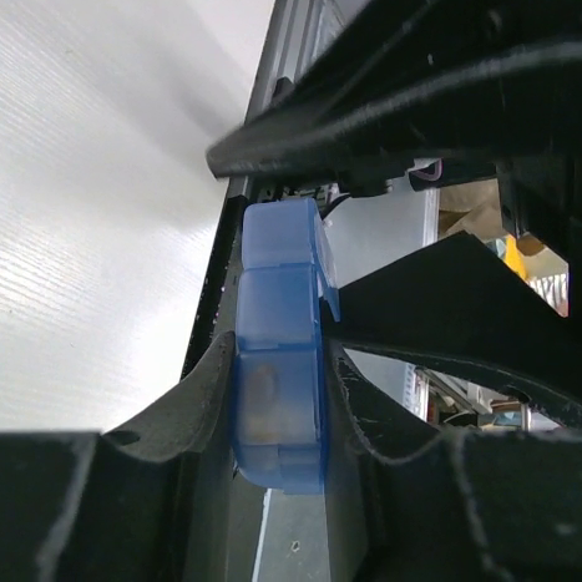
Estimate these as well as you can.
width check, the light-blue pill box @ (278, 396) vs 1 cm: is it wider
Yes

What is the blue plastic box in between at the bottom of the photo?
It is between the two dark jaws of the gripper.

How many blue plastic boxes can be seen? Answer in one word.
One

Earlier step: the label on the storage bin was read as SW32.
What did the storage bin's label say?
The storage bin's label said SW32.

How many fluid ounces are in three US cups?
There are 24 US fluid ounces in three US cups.

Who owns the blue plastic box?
I can't tell from the photo who owns it.

